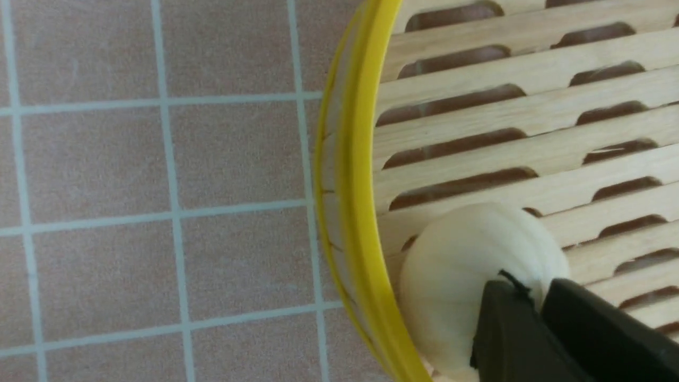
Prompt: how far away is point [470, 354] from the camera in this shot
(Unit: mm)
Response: It's roughly 120 millimeters from the lens.

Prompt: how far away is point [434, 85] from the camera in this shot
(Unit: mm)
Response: It's roughly 161 millimeters from the lens.

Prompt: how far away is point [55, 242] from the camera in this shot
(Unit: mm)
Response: It's roughly 168 millimeters from the lens.

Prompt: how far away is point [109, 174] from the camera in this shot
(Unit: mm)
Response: It's roughly 172 millimeters from the lens.

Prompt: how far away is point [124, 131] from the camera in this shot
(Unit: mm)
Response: It's roughly 173 millimeters from the lens.

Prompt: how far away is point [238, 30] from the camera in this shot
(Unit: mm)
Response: It's roughly 180 millimeters from the lens.

